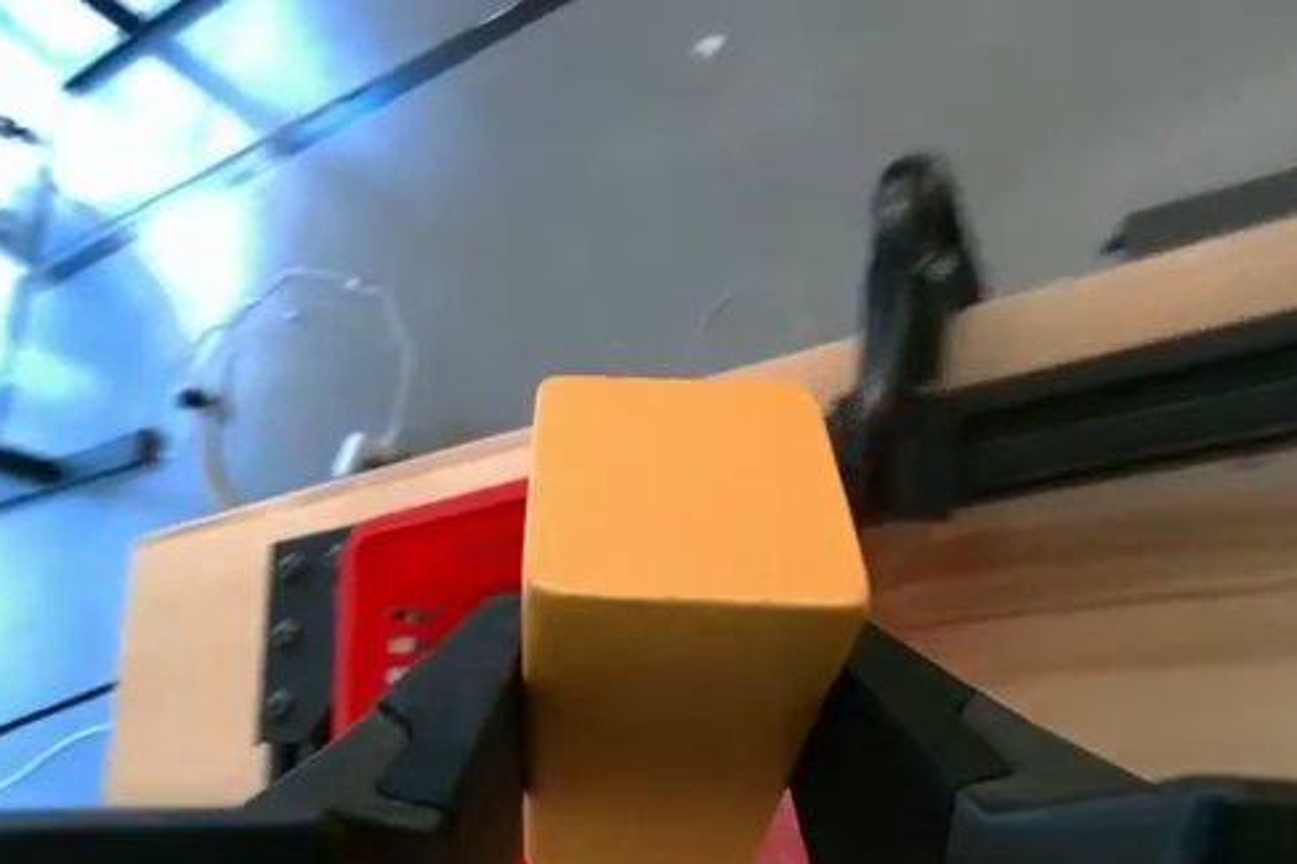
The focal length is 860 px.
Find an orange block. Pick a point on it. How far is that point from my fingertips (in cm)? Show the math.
Where the fingertips would meet: at (649, 637), depth: about 11.0 cm
Orange block: at (697, 588), depth: about 7.4 cm
Forward = object depth - fingertip depth = 7.4 - 11.0 = -3.6 cm
Right of the fingertips: about 0.1 cm
Down from the fingertips: about -1.0 cm
Straight-line distance = sqrt(forward^2 + right^2 + down^2) = sqrt((-3.6)^2 + 0.1^2 + (-1.0)^2) = 3.7 cm
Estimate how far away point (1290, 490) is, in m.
0.153
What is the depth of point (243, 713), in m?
0.282
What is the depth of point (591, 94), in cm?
148.1
